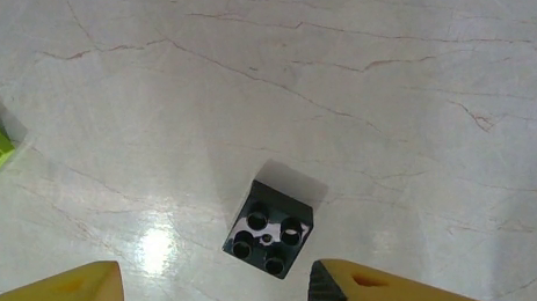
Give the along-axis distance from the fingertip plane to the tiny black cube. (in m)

0.093

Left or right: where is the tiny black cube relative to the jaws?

right

